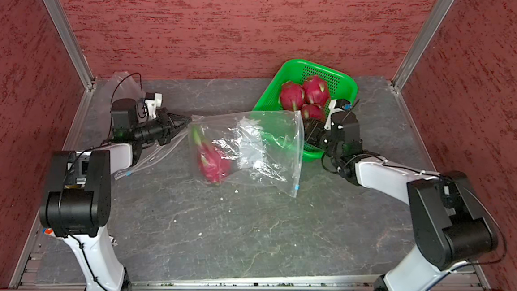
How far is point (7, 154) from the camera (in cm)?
82.2
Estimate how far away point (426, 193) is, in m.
0.49
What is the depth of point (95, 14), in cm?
105.0
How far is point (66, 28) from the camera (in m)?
1.06
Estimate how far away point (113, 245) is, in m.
0.85
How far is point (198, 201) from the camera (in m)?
0.93
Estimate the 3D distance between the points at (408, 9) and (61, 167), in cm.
106.5
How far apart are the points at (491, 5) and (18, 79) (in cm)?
125.1
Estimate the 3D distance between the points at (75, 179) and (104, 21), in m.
0.66
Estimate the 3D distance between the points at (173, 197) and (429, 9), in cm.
98.8
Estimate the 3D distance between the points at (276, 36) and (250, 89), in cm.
22.2
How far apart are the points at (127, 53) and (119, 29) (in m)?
0.10
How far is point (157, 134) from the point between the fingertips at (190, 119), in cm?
11.7
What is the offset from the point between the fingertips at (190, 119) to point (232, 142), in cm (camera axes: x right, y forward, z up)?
12.0, -6.5, -6.2
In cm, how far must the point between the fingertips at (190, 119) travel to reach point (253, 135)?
19.8
